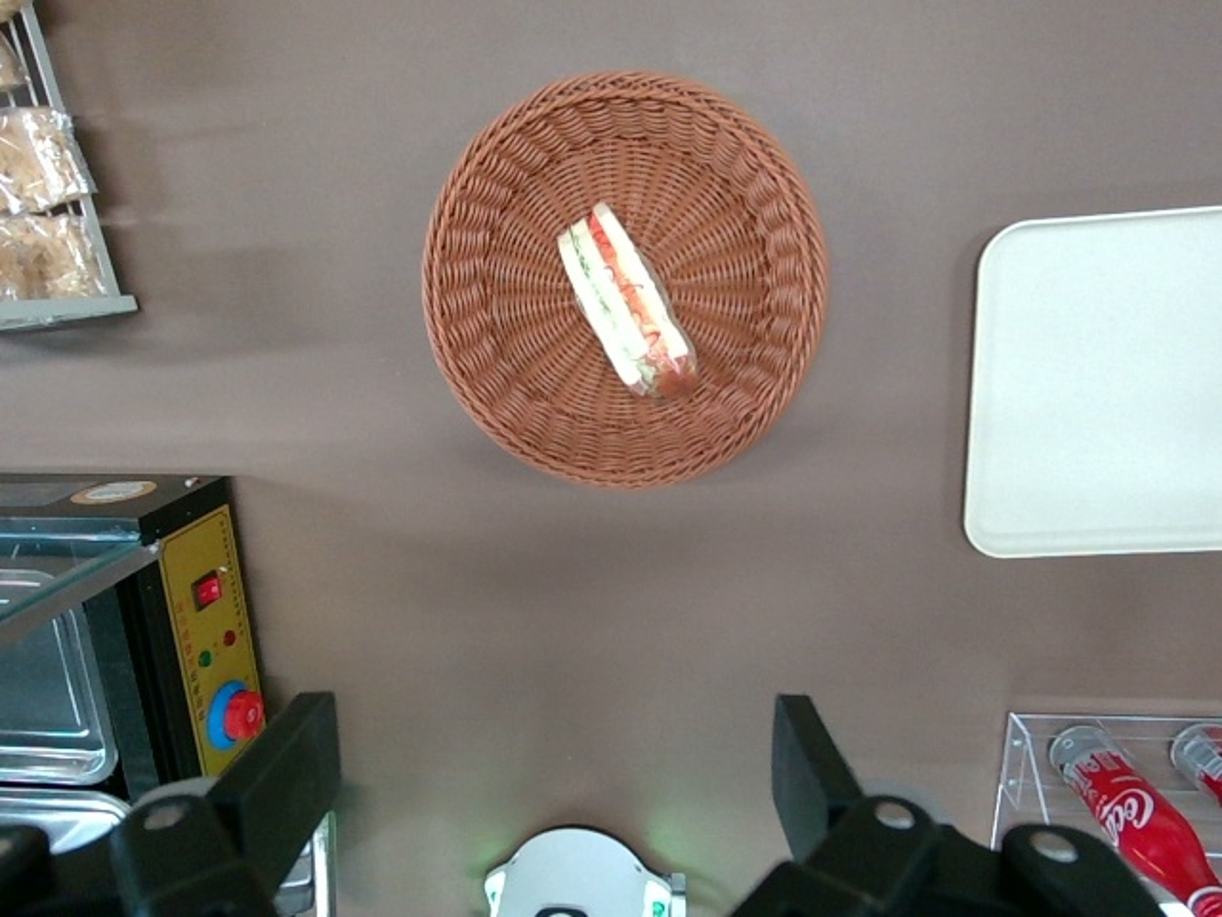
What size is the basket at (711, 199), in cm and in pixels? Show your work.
Physical size ≈ 28.9 cm
Edges: (625, 73), (625, 486)
Size in the image = 486 - 73 = 413 px
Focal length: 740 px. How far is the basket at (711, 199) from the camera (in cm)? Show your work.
Distance = focal length * physical size / size in the image = 740 * 28.9 / 413 = 51.8 cm
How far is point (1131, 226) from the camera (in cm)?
53.5
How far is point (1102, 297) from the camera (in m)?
0.550
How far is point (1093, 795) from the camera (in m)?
0.589
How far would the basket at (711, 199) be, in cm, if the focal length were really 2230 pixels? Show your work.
Distance = focal length * physical size / size in the image = 2230 * 28.9 / 413 = 156.0 cm
